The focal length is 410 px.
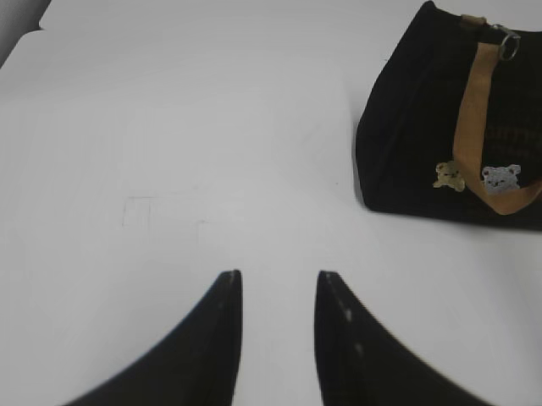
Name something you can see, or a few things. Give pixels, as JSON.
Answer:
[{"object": "ring", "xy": [508, 43]}]

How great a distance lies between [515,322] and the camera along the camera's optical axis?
352mm

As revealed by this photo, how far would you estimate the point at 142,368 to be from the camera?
0.07 meters

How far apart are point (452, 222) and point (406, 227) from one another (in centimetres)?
4.9

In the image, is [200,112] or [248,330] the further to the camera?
[200,112]

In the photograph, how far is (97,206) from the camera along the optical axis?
0.38 meters

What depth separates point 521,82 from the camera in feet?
1.04

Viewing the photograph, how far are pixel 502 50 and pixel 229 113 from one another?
28.5 centimetres

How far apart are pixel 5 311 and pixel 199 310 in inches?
11.39

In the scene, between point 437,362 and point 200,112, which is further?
point 200,112

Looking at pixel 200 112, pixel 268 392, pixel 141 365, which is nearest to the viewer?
pixel 141 365

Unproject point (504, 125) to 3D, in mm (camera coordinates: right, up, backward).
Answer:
(186, 53, -338)

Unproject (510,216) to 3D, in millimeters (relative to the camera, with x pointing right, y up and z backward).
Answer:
(228, -24, -404)

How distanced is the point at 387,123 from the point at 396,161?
1.47 inches

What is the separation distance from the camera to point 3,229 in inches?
14.09

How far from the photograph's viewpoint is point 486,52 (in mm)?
311

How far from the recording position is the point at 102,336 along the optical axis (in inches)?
12.09

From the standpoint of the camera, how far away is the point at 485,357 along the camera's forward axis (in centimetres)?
32.8
